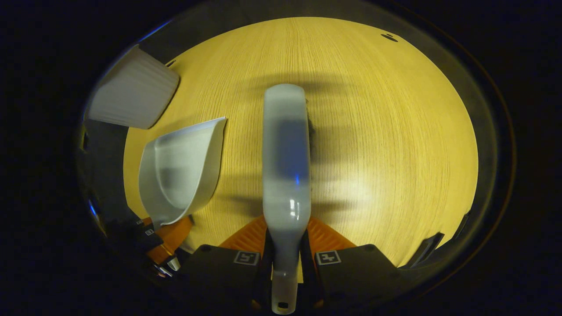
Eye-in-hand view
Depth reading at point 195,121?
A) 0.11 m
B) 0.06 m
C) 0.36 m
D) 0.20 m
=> D
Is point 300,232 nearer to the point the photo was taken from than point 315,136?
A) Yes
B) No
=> A
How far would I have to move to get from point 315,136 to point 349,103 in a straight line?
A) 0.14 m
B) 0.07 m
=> B
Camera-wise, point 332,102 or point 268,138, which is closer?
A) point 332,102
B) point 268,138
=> B
